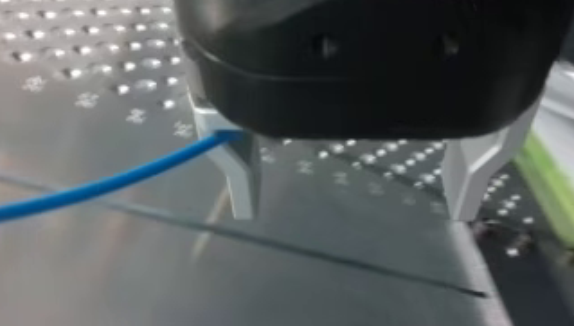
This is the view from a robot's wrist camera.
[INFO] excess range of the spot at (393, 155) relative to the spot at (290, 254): 95 millimeters.
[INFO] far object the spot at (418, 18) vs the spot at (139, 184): The spot at (139, 184).
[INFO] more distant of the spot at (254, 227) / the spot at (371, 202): The spot at (371, 202).
